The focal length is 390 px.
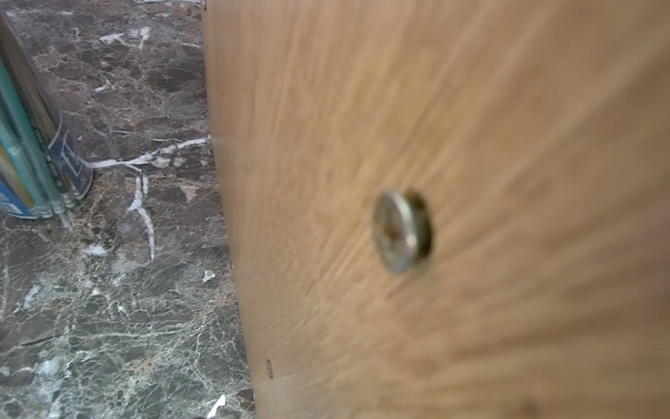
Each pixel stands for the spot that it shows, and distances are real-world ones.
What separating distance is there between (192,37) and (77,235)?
0.213m

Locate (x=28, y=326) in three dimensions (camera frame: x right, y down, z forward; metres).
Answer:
(-0.210, 0.077, 0.309)

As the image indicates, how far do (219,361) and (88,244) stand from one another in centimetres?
13.3

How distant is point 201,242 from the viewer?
35.4 centimetres

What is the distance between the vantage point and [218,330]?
13.00 inches

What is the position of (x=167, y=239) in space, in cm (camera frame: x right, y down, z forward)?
(-13.5, 2.4, 35.0)

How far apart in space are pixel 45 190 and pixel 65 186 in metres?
0.013

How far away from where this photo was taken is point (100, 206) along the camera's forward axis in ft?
1.147

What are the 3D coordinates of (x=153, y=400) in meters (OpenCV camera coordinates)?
(-0.128, 0.131, 0.304)

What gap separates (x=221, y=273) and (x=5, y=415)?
15.1 cm

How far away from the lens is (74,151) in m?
0.322

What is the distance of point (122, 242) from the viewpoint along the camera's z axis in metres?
0.342

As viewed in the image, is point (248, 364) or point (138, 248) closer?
point (248, 364)

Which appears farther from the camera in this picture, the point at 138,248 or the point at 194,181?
the point at 194,181

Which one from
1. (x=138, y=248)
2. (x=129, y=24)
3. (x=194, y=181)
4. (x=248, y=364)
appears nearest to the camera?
(x=248, y=364)

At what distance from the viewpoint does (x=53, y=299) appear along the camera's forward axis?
31.8cm

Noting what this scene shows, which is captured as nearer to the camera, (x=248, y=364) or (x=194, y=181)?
(x=248, y=364)

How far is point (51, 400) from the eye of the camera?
295 millimetres

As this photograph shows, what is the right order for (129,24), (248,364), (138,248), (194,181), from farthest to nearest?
(129,24)
(194,181)
(138,248)
(248,364)

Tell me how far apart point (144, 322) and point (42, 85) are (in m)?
0.164

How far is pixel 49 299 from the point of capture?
31.7 cm

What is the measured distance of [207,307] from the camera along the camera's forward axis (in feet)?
1.100

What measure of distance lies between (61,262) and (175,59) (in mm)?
202
